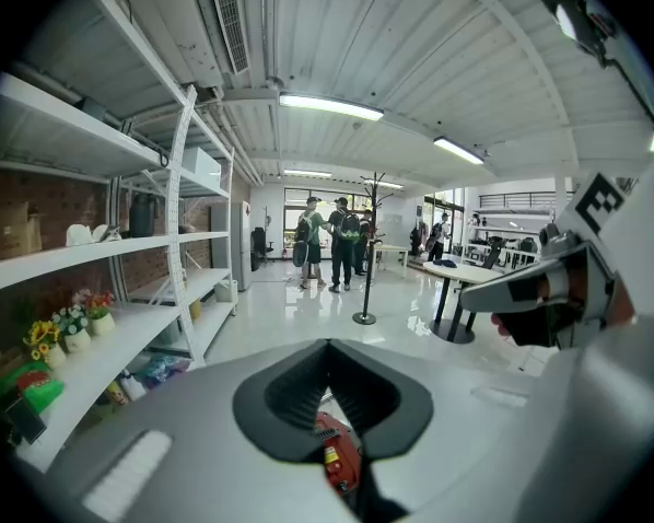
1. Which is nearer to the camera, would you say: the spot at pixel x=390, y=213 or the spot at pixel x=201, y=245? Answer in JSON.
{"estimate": "spot at pixel x=201, y=245"}
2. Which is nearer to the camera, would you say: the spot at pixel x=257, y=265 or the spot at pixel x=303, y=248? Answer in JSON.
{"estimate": "spot at pixel x=303, y=248"}
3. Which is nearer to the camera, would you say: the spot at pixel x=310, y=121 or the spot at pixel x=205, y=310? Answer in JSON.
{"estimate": "spot at pixel x=205, y=310"}
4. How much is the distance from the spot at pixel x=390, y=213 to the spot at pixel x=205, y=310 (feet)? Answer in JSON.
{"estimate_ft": 17.7}
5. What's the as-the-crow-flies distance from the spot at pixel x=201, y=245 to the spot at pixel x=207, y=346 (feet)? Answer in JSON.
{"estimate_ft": 5.6}
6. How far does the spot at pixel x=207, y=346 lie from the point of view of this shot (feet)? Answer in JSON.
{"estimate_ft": 3.4}
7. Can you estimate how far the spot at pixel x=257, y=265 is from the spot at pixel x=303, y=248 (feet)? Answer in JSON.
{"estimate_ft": 6.8}
